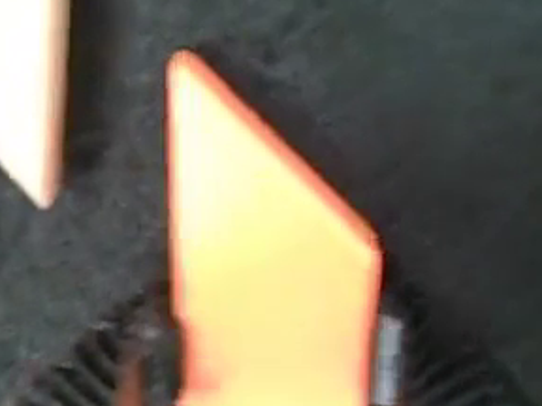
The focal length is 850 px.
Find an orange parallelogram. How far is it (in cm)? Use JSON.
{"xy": [264, 230], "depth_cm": 10.7}
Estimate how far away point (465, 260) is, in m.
0.116
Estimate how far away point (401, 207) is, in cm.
11.3
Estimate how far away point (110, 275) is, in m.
0.118
